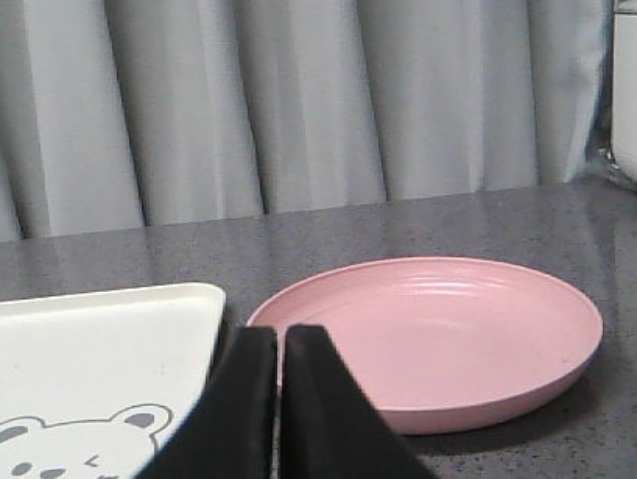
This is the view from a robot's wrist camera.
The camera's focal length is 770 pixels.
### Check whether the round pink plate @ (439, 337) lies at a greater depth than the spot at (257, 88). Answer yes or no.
no

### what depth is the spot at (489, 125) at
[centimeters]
78.9 cm

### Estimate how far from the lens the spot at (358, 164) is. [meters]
0.800 m

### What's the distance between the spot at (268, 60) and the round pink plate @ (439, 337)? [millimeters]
409 mm

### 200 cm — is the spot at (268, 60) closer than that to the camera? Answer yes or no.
yes

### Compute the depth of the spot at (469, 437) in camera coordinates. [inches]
15.1 in

